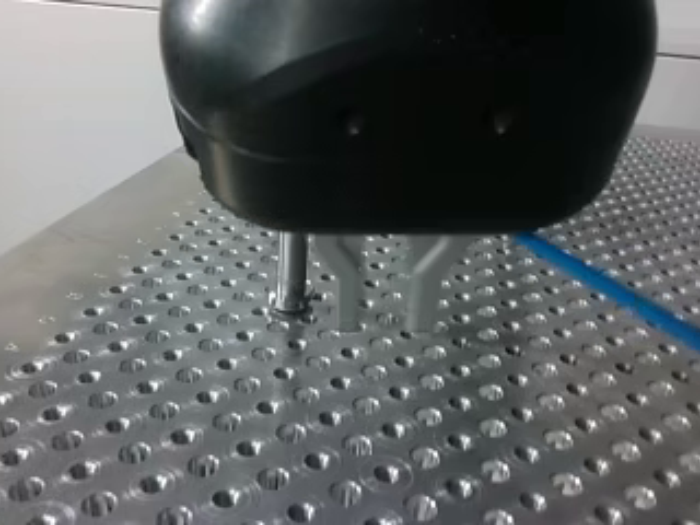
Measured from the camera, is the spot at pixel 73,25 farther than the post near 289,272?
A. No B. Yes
B. Yes

